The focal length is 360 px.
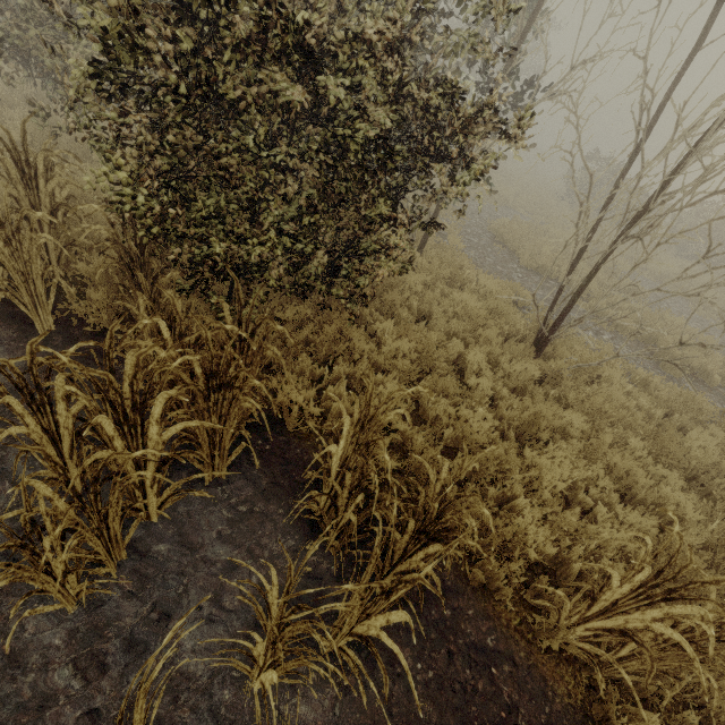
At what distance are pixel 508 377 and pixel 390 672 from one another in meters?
4.68

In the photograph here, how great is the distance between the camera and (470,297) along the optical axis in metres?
7.51

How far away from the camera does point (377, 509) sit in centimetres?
277

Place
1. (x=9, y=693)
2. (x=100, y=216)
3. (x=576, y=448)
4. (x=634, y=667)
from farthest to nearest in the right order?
(x=100, y=216), (x=576, y=448), (x=634, y=667), (x=9, y=693)

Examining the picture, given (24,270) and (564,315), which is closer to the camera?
(24,270)

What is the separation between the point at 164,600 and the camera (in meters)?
2.80

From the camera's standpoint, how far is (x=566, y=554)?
12.7ft

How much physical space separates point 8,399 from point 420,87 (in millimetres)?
4489

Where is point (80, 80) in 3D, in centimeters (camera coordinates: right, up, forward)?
(-212, 212, 274)

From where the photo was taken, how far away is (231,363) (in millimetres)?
3486

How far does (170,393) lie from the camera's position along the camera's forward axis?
2121mm

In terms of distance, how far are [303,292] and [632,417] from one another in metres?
5.74

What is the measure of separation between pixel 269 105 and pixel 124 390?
2.59m

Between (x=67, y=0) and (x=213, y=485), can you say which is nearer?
(x=213, y=485)

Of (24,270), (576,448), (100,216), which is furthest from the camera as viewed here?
(100,216)

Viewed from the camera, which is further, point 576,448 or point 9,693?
point 576,448

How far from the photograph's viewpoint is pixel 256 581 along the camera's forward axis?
121 inches

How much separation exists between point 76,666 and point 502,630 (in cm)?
334

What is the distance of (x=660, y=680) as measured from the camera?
312cm

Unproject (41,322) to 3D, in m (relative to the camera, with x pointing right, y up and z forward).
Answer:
(-3.75, 0.47, 4.23)

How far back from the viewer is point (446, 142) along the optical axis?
4.00 metres

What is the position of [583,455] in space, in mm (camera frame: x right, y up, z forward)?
(3205, -1353, 5246)

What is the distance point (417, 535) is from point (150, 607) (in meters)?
2.10
